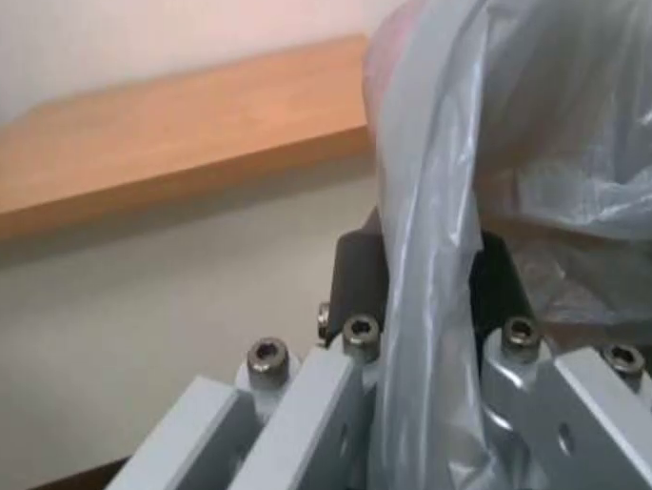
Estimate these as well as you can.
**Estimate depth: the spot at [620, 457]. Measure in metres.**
0.068

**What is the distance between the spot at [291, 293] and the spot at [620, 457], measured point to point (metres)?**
0.279

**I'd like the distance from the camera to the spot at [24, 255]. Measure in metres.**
0.305

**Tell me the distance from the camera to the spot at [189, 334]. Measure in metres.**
0.337

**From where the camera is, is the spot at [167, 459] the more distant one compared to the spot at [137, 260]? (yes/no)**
no

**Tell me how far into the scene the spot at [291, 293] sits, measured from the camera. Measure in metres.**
0.338

